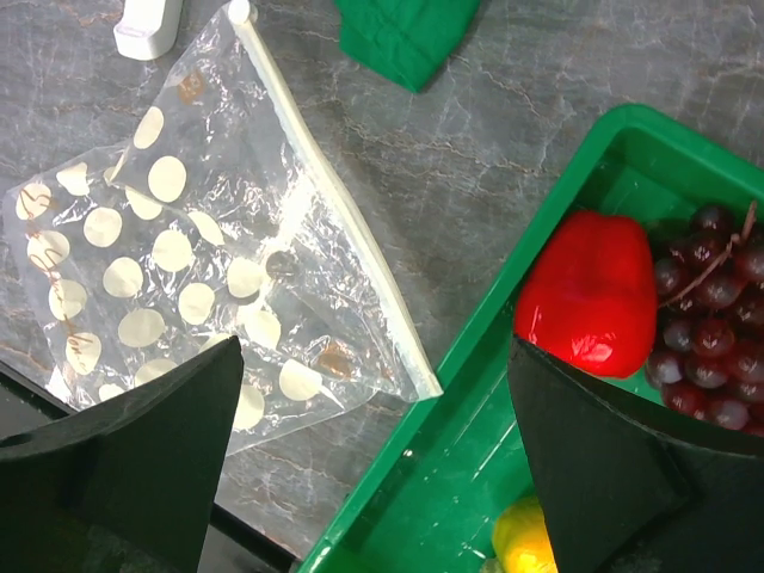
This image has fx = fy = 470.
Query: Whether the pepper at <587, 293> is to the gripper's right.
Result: Yes
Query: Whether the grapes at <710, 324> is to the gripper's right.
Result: Yes
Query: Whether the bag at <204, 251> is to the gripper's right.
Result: No
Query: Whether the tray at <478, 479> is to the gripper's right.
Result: Yes
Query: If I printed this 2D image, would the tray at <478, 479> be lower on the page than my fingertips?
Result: Yes.
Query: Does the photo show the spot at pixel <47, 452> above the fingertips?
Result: No.
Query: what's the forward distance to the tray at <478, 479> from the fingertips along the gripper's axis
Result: Measured along the approach axis, the fingertips are short of the tray at <478, 479> by 3.1 centimetres.
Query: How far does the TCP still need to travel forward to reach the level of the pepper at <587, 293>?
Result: Ignoring sideways offset, the pepper at <587, 293> is ahead of the fingertips along the approach axis by 7.1 centimetres.
